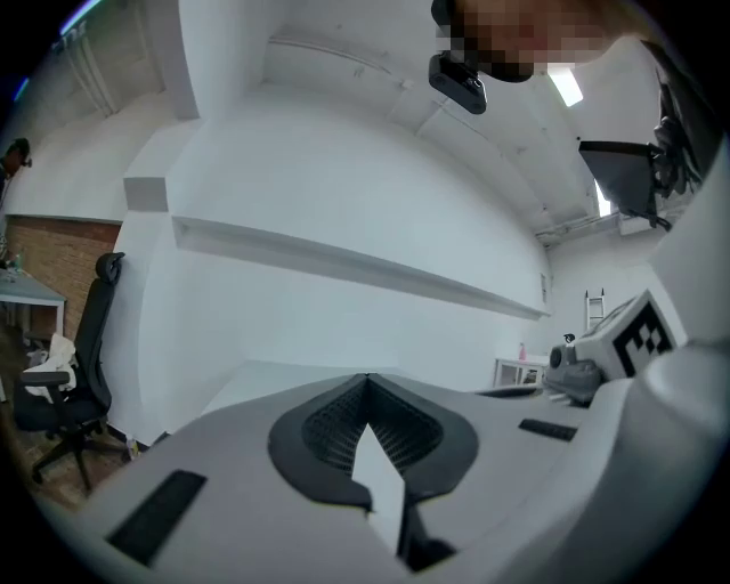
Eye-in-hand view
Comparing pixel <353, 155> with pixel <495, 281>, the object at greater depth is pixel <495, 281>.
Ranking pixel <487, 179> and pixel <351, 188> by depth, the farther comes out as pixel <487, 179>.
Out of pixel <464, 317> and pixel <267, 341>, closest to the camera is pixel <267, 341>.
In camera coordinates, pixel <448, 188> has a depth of one hundred forty-seven centimetres.
